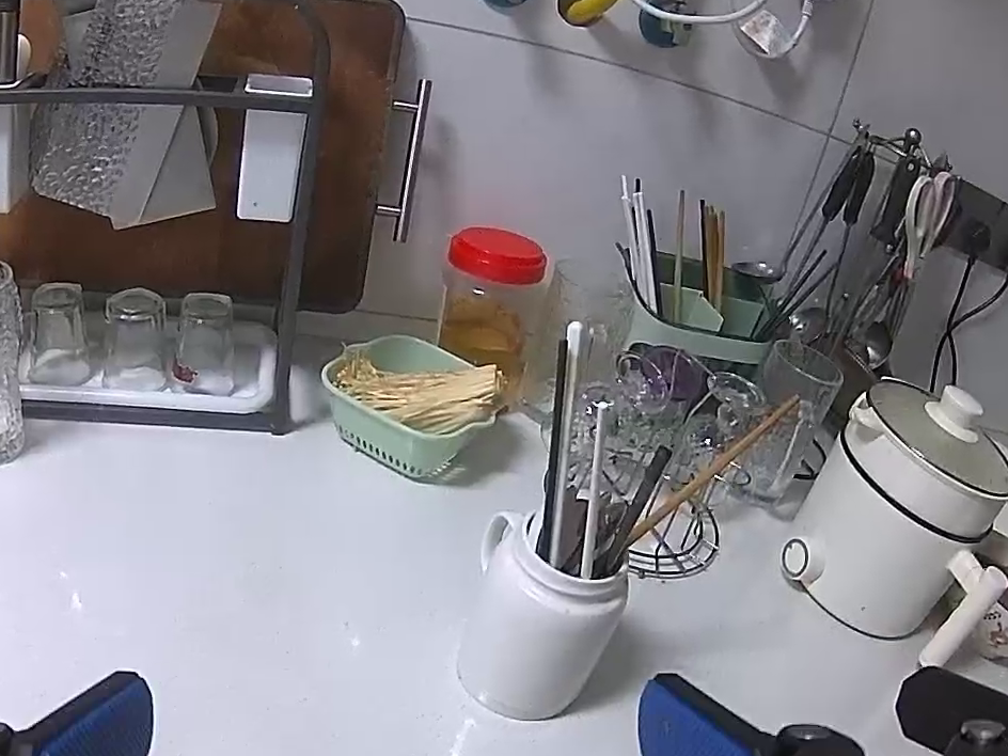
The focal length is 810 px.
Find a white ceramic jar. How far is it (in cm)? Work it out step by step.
Location: (538, 628)
Edge pixels: (477, 596), (601, 655)
Span in the image = sqrt((601 - 477)^2 + (655 - 596)^2) = 137 px
Real span ≈ 8.4 cm
Depth = focal length * real span / span in the image = 810 * 8.4 / 137 = 49.7 cm
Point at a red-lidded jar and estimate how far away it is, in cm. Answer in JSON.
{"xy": [497, 271], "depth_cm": 69.0}
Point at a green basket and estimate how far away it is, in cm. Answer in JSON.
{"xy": [413, 455], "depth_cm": 64.5}
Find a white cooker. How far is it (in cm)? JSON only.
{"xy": [912, 488], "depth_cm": 54.3}
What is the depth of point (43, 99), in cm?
47.9
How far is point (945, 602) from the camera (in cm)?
66.4
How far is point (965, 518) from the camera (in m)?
0.530
